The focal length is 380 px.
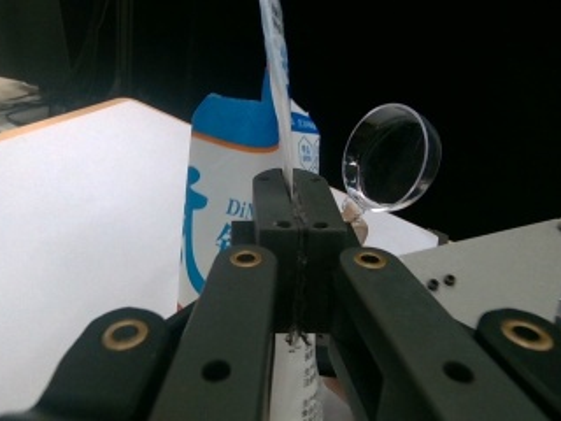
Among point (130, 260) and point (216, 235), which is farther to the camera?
point (130, 260)

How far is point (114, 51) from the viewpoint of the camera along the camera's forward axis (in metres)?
1.515

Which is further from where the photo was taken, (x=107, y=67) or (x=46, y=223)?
(x=107, y=67)

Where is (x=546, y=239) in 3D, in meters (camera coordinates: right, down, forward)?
(0.108, 0.012, 0.160)

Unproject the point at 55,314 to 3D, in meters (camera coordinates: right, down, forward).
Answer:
(-0.168, 0.078, 0.274)

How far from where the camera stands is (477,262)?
15.7 cm

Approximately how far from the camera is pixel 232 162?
14.6 cm

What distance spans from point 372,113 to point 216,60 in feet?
4.032

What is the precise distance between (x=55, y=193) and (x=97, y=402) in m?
0.395

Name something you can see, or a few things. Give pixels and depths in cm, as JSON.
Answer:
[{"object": "pouch", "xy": [235, 176], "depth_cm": 14.9}]

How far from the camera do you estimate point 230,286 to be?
0.226 ft

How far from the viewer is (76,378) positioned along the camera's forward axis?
2.00 inches

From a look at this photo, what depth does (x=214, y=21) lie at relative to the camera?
1.313m

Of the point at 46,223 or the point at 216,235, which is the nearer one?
the point at 216,235

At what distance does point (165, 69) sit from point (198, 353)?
1.594 m

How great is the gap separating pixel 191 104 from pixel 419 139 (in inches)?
54.53

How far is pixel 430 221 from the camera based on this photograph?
1.348 meters

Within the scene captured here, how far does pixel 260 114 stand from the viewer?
13.5cm
